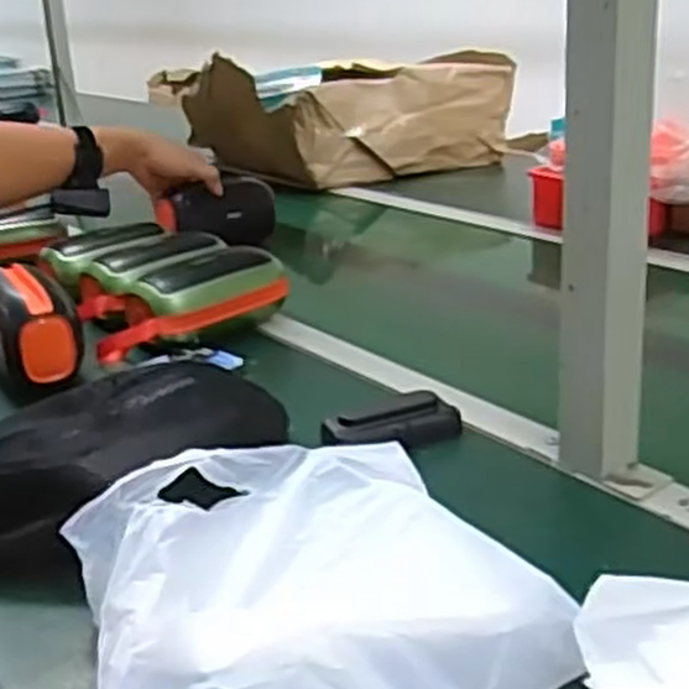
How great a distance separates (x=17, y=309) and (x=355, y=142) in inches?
35.50

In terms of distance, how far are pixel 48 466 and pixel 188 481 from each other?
4.91 inches

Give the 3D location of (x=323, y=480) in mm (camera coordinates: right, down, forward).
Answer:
(-14, 89, 616)

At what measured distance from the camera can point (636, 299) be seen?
630 millimetres

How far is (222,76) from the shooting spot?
5.588 feet

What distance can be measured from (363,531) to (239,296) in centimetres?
42.3

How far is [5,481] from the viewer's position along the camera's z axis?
2.086ft

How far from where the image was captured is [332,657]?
0.467 meters

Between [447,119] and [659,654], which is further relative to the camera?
[447,119]

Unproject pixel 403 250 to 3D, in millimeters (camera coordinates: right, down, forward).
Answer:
(107, -170, 1679)

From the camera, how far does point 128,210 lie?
5.428 ft

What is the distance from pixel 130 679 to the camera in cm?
46.0

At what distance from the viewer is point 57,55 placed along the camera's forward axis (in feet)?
8.128

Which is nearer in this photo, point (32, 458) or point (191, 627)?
point (191, 627)

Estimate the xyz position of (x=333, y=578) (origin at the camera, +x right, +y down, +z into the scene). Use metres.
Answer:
(-0.007, 0.134, 0.544)

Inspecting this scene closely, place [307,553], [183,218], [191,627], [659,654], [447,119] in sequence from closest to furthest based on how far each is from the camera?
[659,654] < [191,627] < [307,553] < [183,218] < [447,119]

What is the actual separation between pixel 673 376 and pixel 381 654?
766 millimetres

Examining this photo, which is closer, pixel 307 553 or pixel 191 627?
pixel 191 627

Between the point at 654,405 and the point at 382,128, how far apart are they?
2.519 feet

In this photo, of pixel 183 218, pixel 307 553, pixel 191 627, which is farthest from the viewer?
pixel 183 218

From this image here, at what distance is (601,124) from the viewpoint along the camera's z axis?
579 millimetres

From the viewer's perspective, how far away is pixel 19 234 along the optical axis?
1.209m

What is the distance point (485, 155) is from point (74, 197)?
84.8 centimetres
